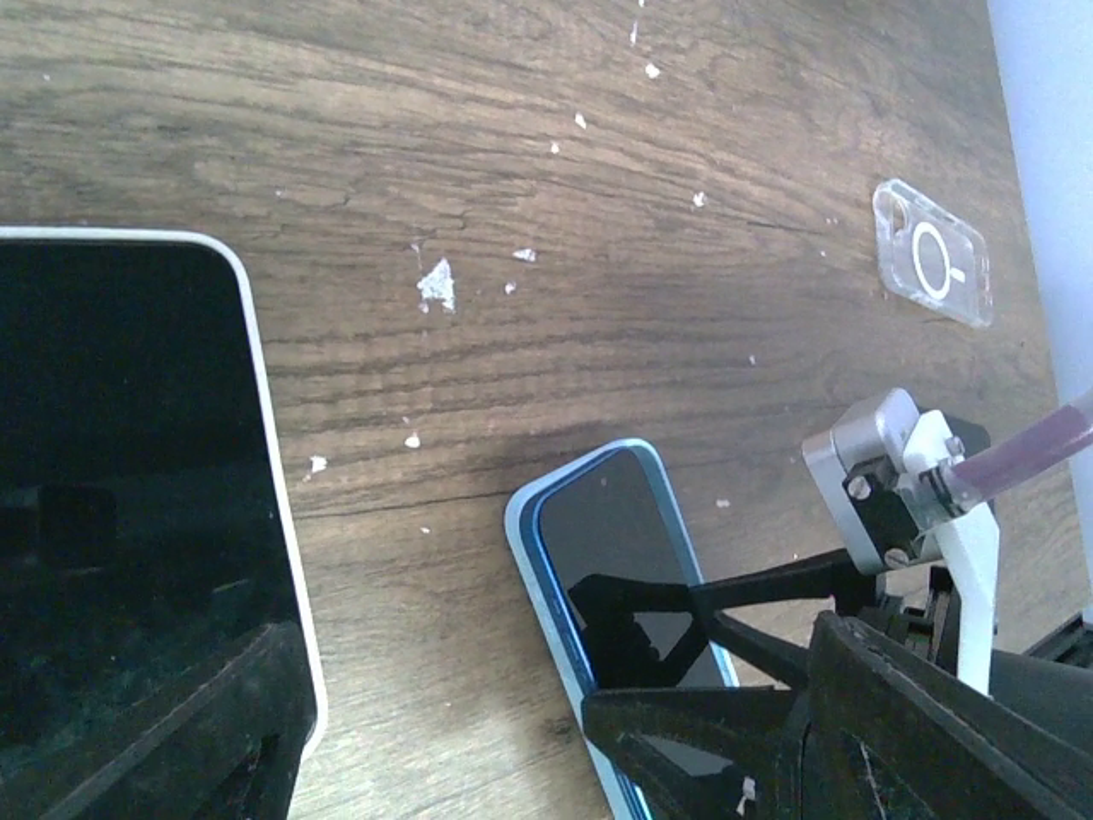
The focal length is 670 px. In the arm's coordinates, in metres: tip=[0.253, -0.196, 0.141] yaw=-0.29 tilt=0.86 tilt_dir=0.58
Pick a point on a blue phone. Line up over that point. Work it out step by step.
Blue phone: pixel (602, 516)
Going straight down, the gripper lands at: (308, 601)
Error right in the image ≈ 0.107 m
Error up in the image ≈ 0.025 m
Image right, in the arm's axes = (cos(yaw), sin(yaw)) = (cos(-0.29), sin(-0.29)) = (0.958, -0.286)
Image up, in the arm's axes = (-sin(yaw), cos(yaw)) = (0.286, 0.958)
Move = error right · image right + error up · image up = 0.107 · (0.958, -0.286) + 0.025 · (0.286, 0.958) = (0.110, -0.007) m
New position = tip + move = (0.253, -0.196) + (0.110, -0.007) = (0.363, -0.203) m
Length of the move = √(0.110² + (-0.007)²) = 0.110 m
Lined up before the move (within 0.02 m)? 0.110 ≥ 0.02, so no
